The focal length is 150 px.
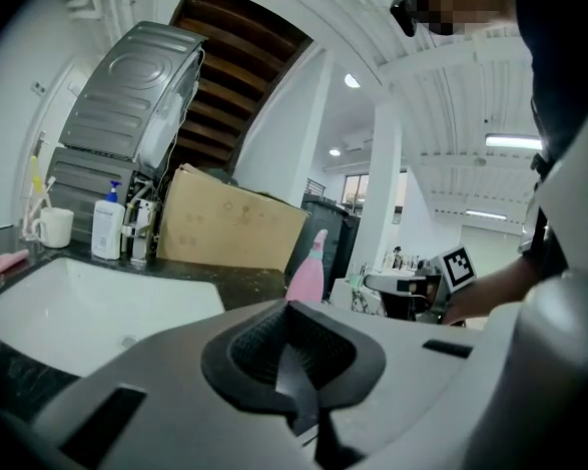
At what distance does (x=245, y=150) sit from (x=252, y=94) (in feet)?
2.682

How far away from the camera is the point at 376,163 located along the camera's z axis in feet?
4.369

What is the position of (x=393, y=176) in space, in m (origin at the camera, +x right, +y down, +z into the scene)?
(0.925, -0.531, 1.214)

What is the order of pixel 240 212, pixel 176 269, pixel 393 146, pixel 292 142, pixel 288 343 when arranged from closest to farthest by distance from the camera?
pixel 288 343 < pixel 176 269 < pixel 240 212 < pixel 292 142 < pixel 393 146

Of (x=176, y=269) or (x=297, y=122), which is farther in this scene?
(x=297, y=122)

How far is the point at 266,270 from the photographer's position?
60.6cm

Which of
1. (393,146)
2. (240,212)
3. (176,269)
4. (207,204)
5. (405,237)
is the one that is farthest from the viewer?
(405,237)

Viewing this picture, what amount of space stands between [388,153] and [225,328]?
68.26 inches

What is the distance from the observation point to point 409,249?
4530 millimetres

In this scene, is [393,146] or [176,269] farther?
[393,146]

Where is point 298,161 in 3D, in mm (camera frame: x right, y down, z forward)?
(26, -444, 860)

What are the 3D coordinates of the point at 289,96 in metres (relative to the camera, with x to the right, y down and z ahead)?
(-0.028, -1.353, 1.159)

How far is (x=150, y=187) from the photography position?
63.9cm

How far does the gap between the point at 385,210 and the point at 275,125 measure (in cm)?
130.2

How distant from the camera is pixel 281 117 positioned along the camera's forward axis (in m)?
1.199

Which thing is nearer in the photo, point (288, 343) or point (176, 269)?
point (288, 343)

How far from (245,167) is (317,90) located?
123.7 cm

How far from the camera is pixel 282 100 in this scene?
127.3 cm

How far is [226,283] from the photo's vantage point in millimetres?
396

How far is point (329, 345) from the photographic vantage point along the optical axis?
70 millimetres

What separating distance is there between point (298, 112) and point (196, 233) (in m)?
1.147

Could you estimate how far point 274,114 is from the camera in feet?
4.451

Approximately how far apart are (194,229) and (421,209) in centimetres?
609.3
